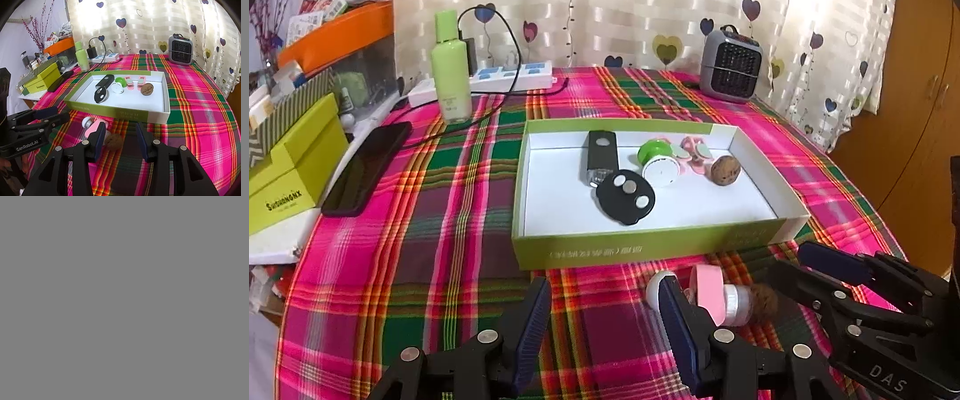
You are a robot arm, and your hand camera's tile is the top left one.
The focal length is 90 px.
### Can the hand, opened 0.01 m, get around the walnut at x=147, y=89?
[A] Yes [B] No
[B]

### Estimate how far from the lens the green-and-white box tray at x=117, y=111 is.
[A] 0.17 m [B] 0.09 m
[A]

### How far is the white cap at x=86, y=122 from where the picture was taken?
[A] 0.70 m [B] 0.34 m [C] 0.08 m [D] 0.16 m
[D]

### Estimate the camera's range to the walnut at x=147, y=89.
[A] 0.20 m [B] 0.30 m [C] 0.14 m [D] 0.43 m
[A]

